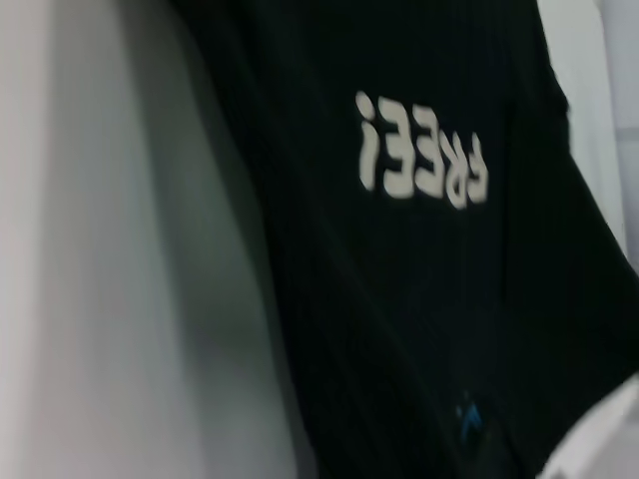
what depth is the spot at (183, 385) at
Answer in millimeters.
201 millimeters
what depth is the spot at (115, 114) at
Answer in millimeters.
189 millimeters
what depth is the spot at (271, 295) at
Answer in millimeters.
240 millimeters
